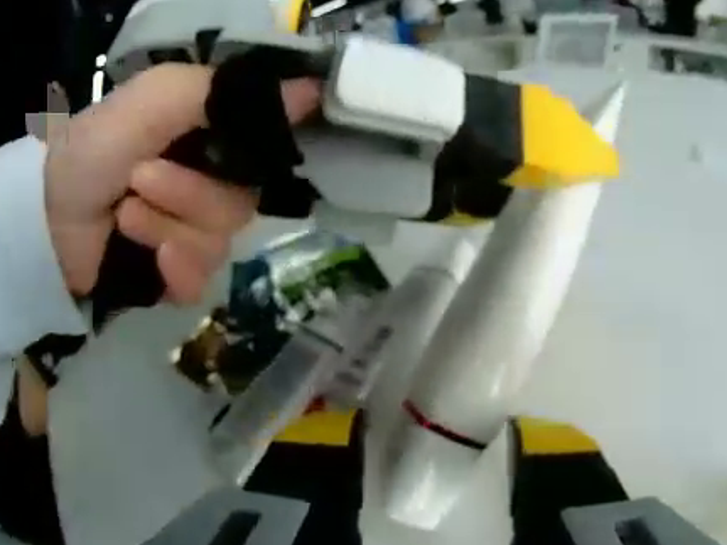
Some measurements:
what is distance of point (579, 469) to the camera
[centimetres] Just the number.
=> 6.6
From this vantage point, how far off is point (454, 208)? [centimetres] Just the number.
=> 14.3
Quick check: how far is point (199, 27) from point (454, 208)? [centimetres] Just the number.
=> 11.8
